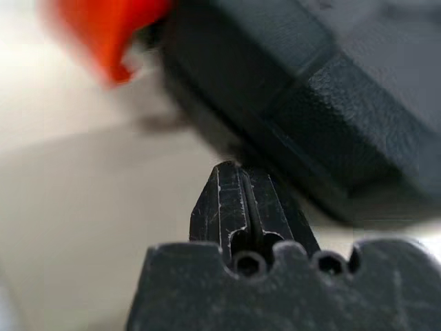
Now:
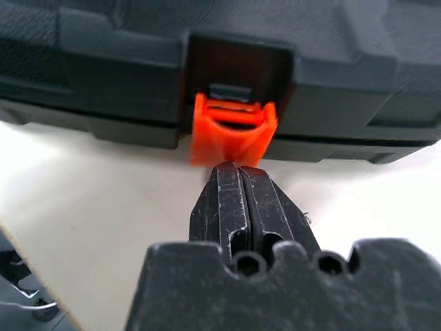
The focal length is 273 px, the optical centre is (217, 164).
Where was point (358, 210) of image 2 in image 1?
hidden
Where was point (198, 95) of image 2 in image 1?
moved
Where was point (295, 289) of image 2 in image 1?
on the gripper
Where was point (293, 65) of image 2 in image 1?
moved
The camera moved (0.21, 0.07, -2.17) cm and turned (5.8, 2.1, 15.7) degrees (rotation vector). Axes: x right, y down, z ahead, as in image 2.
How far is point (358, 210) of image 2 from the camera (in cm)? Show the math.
Match in image 1: hidden, so can't triangulate
Depth ≈ 12.4 cm
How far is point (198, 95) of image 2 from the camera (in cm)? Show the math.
Match in image 1: it moved, so can't triangulate
Depth ≈ 8.9 cm
